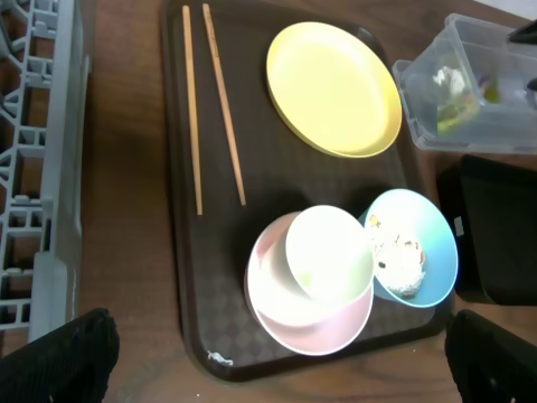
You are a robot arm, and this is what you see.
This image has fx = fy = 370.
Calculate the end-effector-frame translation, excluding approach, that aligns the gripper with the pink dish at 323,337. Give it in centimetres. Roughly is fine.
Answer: right 4 cm; down 17 cm
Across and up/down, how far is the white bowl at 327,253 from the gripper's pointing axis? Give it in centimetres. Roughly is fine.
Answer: right 4 cm; down 8 cm
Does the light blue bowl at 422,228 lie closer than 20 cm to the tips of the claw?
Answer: no
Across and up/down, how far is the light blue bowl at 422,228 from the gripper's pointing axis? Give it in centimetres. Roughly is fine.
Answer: right 16 cm; down 14 cm
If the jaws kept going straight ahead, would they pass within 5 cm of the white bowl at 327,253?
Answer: no
